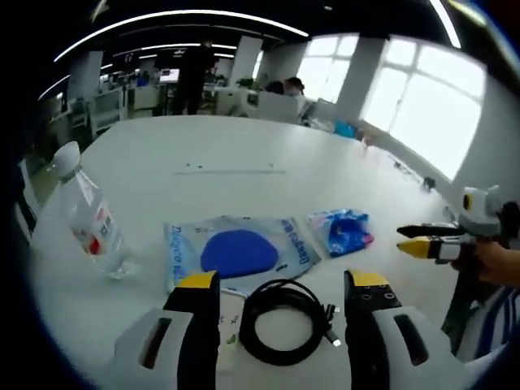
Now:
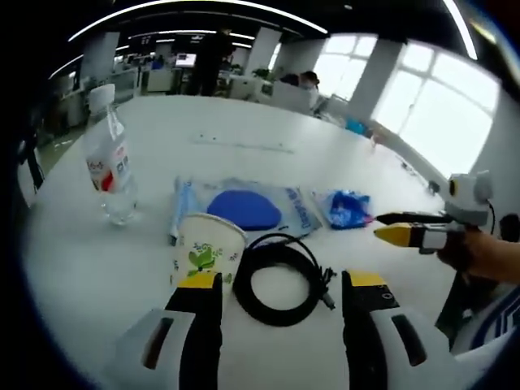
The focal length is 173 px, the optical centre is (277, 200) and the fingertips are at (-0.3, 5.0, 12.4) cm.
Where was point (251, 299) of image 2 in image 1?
[256, 343]
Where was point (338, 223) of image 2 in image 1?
[337, 250]
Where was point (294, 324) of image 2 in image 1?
[298, 362]
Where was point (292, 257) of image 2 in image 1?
[293, 299]
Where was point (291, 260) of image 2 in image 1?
[292, 301]
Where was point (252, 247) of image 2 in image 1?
[252, 295]
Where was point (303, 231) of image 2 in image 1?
[302, 268]
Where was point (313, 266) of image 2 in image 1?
[315, 304]
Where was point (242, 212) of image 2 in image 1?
[237, 256]
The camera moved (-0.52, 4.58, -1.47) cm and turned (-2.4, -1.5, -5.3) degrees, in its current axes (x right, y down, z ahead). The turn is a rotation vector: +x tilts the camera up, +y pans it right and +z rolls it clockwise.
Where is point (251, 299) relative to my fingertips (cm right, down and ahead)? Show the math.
Same point in image 1: (256, 343)
Lens distortion: too large to triangulate
Estimated depth ~ 16.2 cm
Right of the camera ~ -2.8 cm
Down from the camera ~ 10.6 cm
Offset = (right, down, depth) - fingertips = (-2.8, 10.6, 16.2) - (-0.3, 5.0, 12.4) = (-2.5, 5.6, 3.8) cm
If I closed now, would that point be between the fingertips? no
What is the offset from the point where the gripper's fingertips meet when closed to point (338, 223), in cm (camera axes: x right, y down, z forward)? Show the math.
Same point in image 1: (337, 250)
Lens distortion: too large to triangulate
Estimated depth ~ 29.7 cm
Right of the camera ~ 11.1 cm
Down from the camera ~ 4.2 cm
Offset = (right, down, depth) - fingertips = (11.1, 4.2, 29.7) - (-0.3, 5.0, 12.4) = (11.4, -0.8, 17.3) cm
If I closed now, would that point be between the fingertips? no
